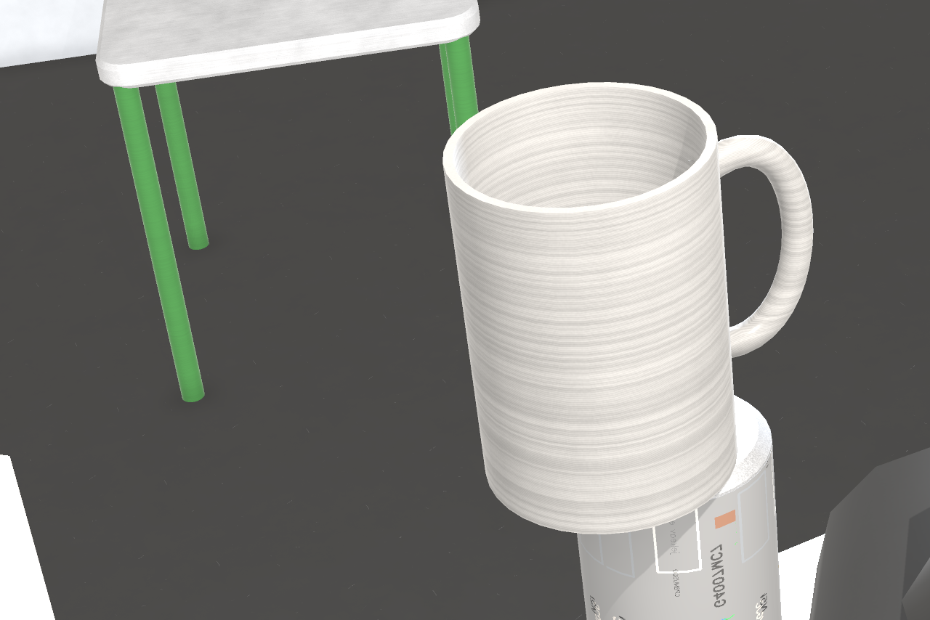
Prompt: Is the spot at pixel (779, 521) nearer the camera than the mug @ (608, 298), or is it the reverse?
Response: The closer one is the mug @ (608, 298).

Prompt: Can you see whether the spot at pixel (134, 242) or the spot at pixel (875, 414) is farther from the camera?
Response: The spot at pixel (134, 242), by depth.

Prompt: How far into the scene is the spot at pixel (527, 532), counting from the camera? No need to be exact.
Response: Somewhere near 8 feet.

